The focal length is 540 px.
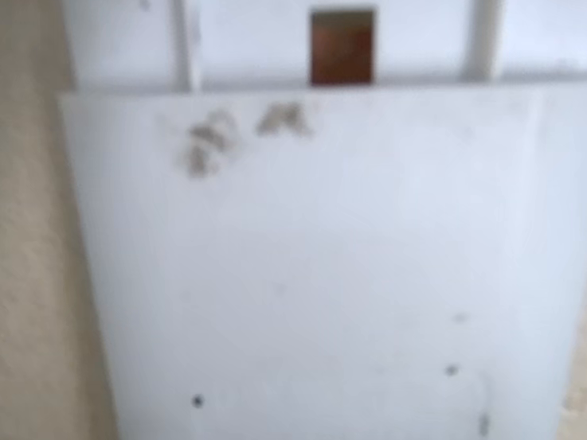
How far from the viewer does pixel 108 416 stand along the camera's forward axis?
7.8 centimetres

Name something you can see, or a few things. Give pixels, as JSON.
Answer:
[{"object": "white remote", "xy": [340, 359]}]

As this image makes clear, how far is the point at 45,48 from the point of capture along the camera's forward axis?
0.206 ft

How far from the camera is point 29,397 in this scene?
7.7cm

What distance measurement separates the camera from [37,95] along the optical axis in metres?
0.06

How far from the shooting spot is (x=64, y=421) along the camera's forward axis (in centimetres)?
7.9

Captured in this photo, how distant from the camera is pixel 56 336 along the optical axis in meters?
0.07

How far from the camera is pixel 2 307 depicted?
0.07 meters
